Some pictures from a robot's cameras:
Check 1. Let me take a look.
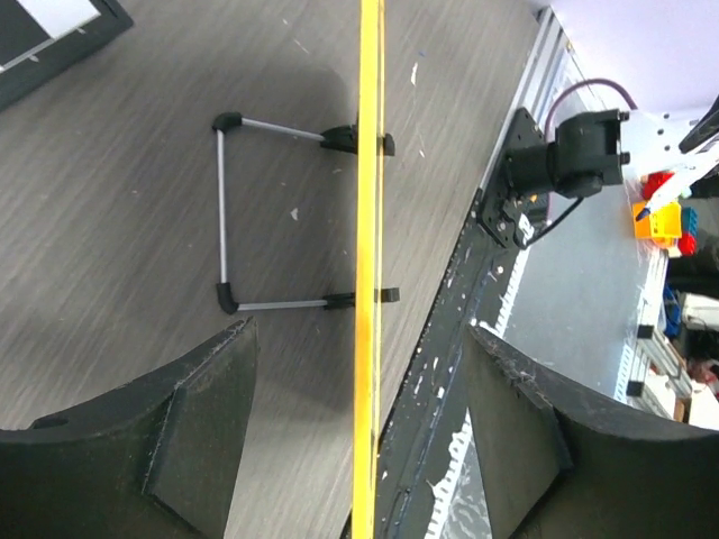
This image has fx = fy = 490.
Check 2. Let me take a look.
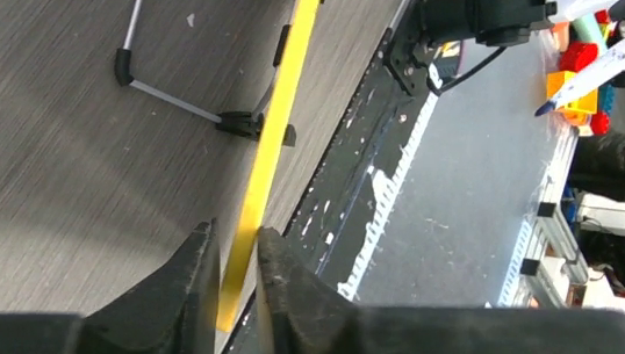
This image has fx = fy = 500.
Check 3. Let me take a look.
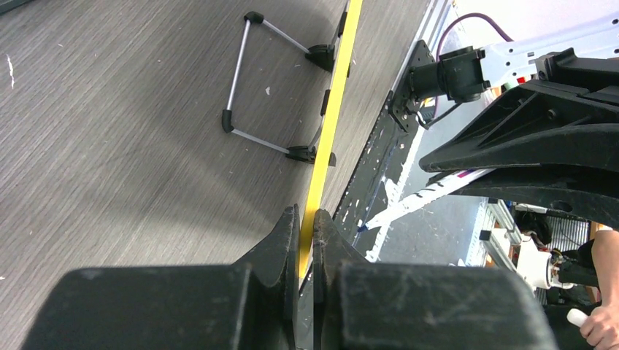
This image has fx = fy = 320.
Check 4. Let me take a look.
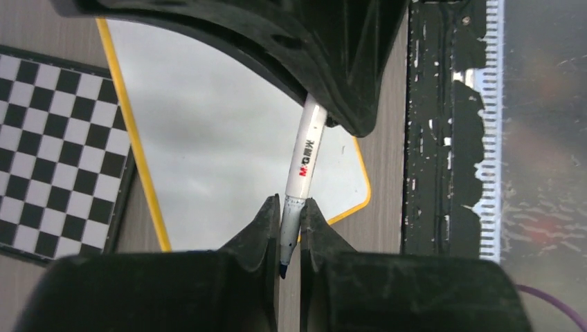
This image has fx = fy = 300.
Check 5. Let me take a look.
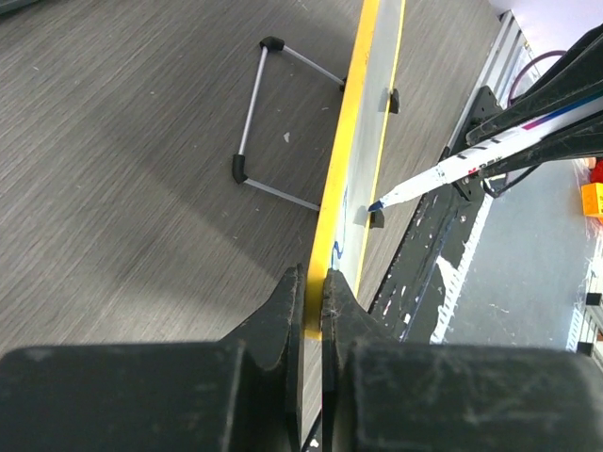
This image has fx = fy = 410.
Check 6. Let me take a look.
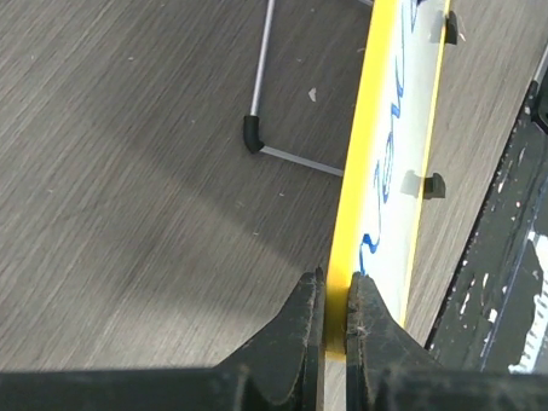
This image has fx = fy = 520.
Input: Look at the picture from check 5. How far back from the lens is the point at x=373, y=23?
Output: 0.156 m
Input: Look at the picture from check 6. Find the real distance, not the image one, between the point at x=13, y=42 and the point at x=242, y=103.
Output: 0.138 m
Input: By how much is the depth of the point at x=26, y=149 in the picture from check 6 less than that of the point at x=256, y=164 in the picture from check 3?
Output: 0.077 m
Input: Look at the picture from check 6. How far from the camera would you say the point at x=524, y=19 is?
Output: 0.526 m
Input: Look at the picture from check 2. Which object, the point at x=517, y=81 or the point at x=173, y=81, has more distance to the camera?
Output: The point at x=517, y=81
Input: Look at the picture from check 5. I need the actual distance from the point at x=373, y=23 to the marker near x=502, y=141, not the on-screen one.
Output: 0.070 m
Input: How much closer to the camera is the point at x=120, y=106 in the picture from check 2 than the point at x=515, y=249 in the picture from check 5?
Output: 0.307 m
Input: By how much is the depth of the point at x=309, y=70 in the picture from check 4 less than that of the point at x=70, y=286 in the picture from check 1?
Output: 0.214 m
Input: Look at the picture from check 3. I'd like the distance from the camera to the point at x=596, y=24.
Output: 0.388 m
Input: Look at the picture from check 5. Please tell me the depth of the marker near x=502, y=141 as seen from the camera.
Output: 0.163 m
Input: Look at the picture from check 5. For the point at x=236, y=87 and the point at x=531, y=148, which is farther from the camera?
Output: The point at x=236, y=87
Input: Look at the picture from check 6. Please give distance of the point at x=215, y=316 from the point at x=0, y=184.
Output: 0.145 m
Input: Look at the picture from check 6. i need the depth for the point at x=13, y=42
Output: 0.317 m
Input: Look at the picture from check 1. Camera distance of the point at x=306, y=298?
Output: 0.426 m
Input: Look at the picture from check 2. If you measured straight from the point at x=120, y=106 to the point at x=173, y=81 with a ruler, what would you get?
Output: 0.050 m
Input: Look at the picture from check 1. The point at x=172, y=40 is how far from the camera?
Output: 0.362 m
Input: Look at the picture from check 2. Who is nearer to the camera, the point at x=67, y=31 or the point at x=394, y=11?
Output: The point at x=67, y=31
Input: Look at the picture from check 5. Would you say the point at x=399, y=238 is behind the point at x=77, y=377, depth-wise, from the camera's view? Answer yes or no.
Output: Yes
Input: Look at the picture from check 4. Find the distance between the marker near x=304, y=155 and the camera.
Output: 0.122 m
